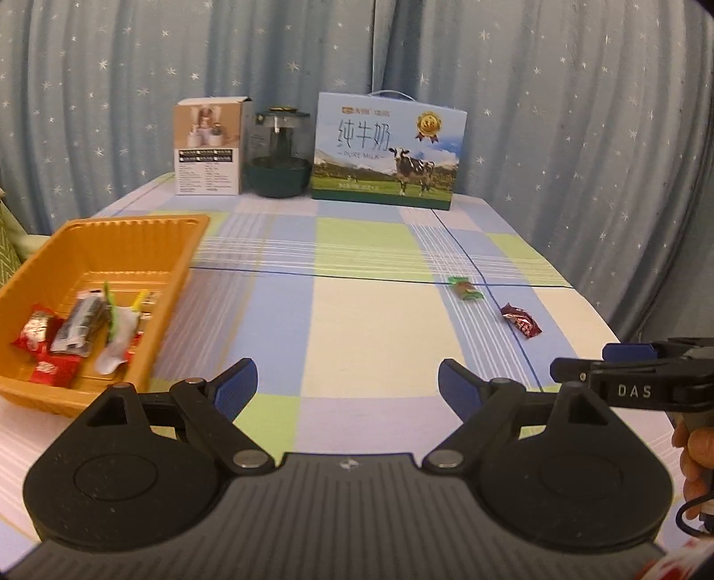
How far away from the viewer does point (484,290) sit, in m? about 0.394m
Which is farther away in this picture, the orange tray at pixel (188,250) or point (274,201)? point (274,201)
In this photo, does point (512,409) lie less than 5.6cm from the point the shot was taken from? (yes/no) no
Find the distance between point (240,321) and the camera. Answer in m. about 0.307m
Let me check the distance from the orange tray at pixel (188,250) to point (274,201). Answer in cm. about 31.7cm
